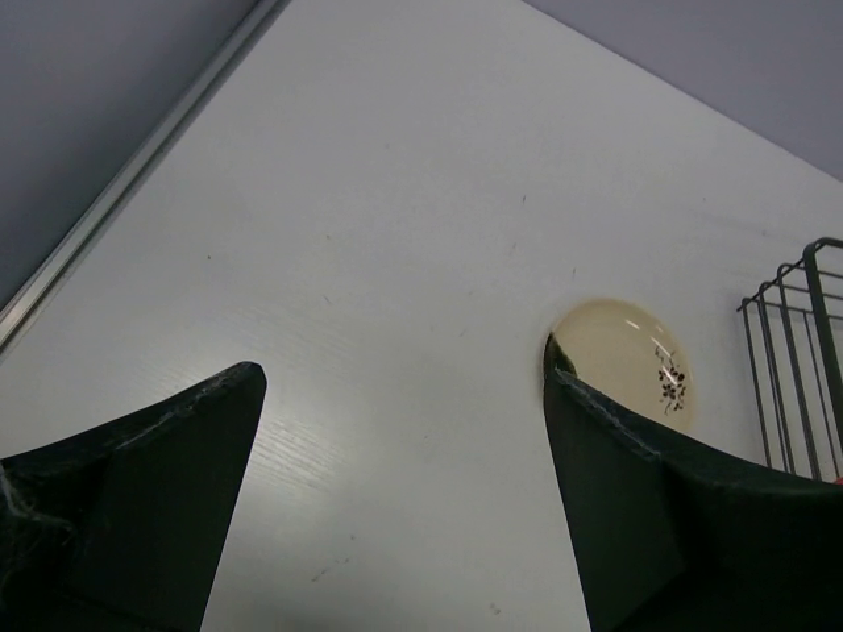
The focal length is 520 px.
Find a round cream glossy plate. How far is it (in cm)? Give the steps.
Pixel: (622, 352)
Opposite edges: (566, 316), (695, 396)
Apparent size = sqrt((695 - 566)^2 + (396 - 316)^2) = 152 px
Actual size ≈ 14.0 cm
Depth = focal length * actual size / apparent size = 520 * 14.0 / 152 = 47.9 cm
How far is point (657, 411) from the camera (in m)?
0.456
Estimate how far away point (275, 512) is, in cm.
36.0
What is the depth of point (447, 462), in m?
0.401
